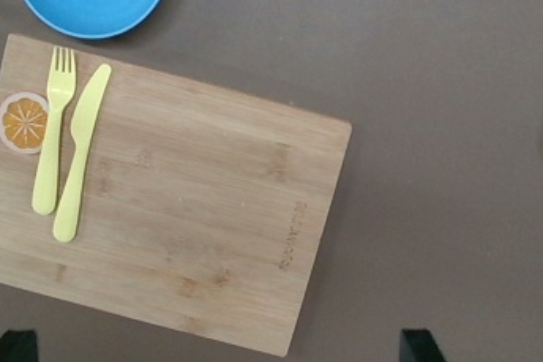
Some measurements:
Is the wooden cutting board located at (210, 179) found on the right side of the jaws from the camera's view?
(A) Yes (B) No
(B) No

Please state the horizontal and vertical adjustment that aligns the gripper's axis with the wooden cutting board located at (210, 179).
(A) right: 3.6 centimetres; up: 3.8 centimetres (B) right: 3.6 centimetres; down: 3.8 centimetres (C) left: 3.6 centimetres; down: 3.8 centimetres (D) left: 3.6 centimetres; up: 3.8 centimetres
(C) left: 3.6 centimetres; down: 3.8 centimetres

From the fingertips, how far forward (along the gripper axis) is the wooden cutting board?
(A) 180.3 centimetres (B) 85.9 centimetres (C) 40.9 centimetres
(C) 40.9 centimetres

